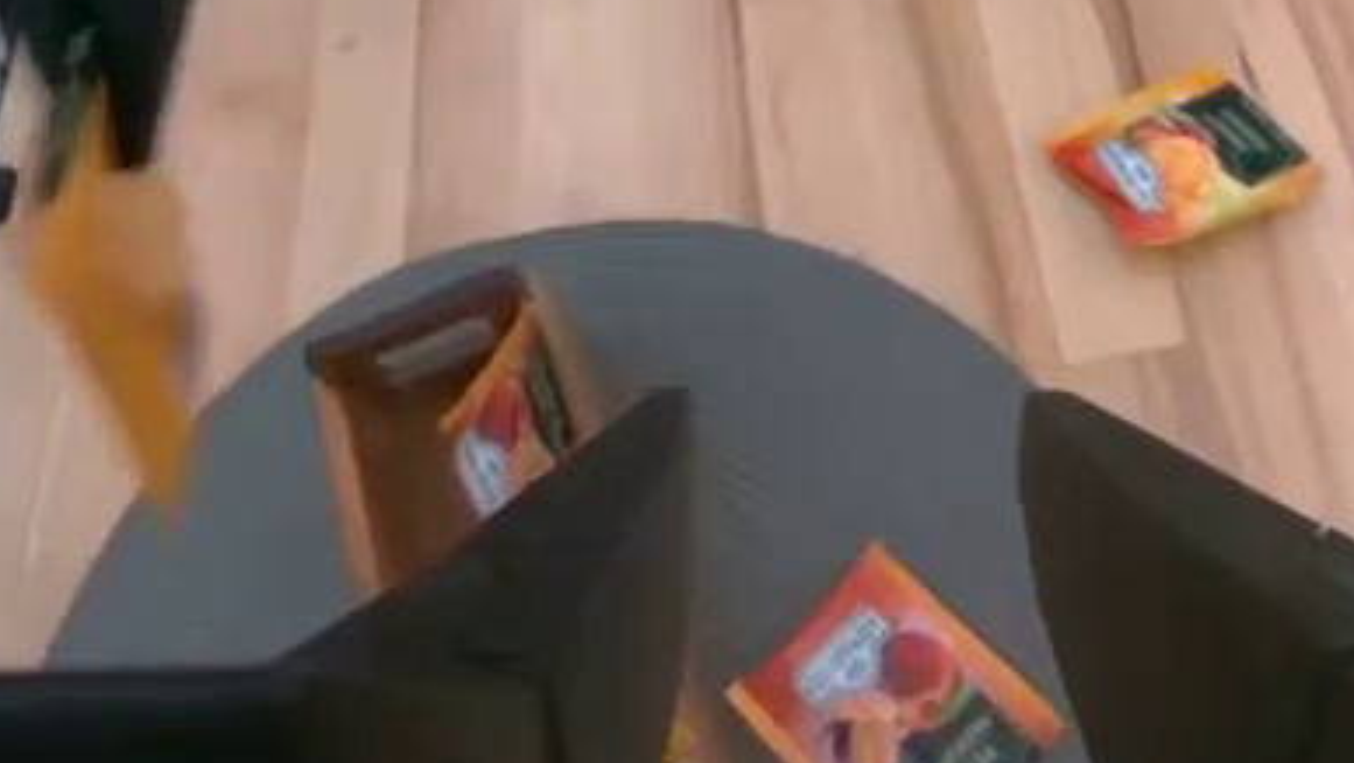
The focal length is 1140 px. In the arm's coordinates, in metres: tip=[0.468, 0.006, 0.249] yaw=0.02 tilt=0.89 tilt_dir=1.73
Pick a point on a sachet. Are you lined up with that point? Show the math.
Sachet: pixel (893, 712)
Going straight down, the gripper lands at: (942, 737)
Offset right in the image ≈ -0.013 m
Offset up in the image ≈ 0.006 m
Image right, in the arm's axes = (cos(yaw), sin(yaw)) = (cos(0.02), sin(0.02)) = (1.000, 0.020)
Image up, in the arm's axes = (-sin(yaw), cos(yaw)) = (-0.020, 1.000)
Move = offset right × image right + offset up × image up = -0.013 × (1.000, 0.020) + 0.006 × (-0.020, 1.000) = (-0.013, 0.006) m
Goal = tip + move = (0.468, 0.006) + (-0.013, 0.006) = (0.455, 0.012) m
Length of the move = √((-0.013)² + 0.006²) = 0.014 m
Lined up (within 0.02 m)? 0.014 < 0.02, so yes
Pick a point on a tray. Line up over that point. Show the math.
Tray: pixel (407, 463)
Going straight down, the gripper lands at: (942, 737)
Offset right in the image ≈ -0.170 m
Offset up in the image ≈ 0.085 m
Image right, in the arm's axes = (cos(yaw), sin(yaw)) = (cos(0.02), sin(0.02)) = (1.000, 0.020)
Image up, in the arm's axes = (-sin(yaw), cos(yaw)) = (-0.020, 1.000)
Move = offset right × image right + offset up × image up = -0.170 × (1.000, 0.020) + 0.085 × (-0.020, 1.000) = (-0.172, 0.082) m
Goal = tip + move = (0.468, 0.006) + (-0.172, 0.082) = (0.296, 0.088) m
Length of the move = √((-0.172)² + 0.082²) = 0.191 m
Already lined up (within 0.02 m)? 0.191 ≥ 0.02, so no
